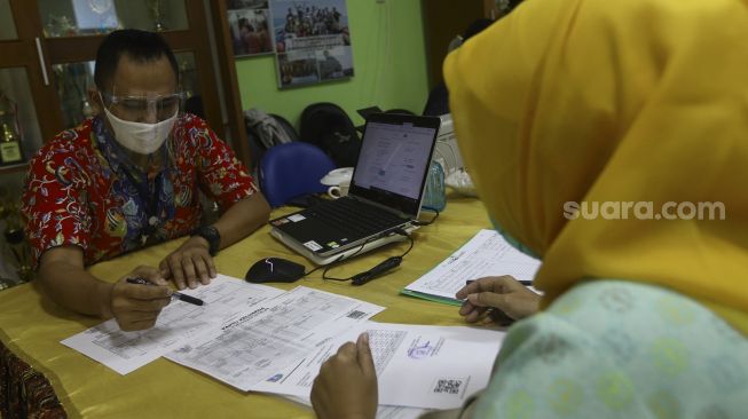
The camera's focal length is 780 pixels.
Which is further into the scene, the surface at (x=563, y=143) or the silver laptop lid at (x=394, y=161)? the silver laptop lid at (x=394, y=161)
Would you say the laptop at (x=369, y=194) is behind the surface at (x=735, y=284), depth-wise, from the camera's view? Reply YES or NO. YES
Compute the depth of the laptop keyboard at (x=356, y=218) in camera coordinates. 144.4 cm
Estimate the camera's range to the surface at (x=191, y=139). 165.3 cm
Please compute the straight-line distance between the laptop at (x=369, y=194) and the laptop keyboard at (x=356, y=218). 11.0 cm
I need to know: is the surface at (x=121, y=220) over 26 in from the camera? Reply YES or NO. YES
